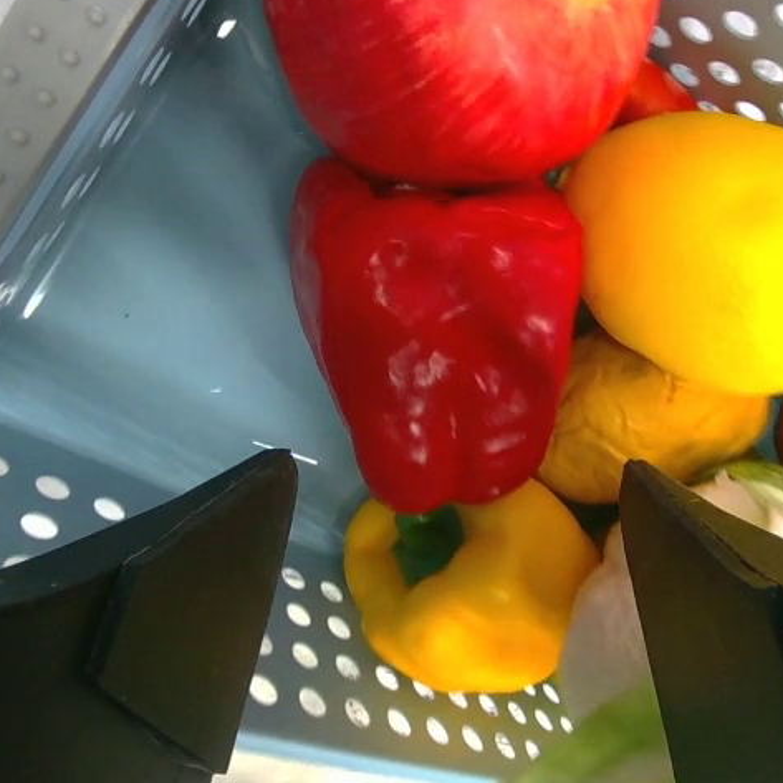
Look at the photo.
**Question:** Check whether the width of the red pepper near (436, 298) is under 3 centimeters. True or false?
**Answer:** False

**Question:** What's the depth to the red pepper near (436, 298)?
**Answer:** 13.8 centimeters

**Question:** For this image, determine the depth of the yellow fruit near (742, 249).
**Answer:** 14.1 centimeters

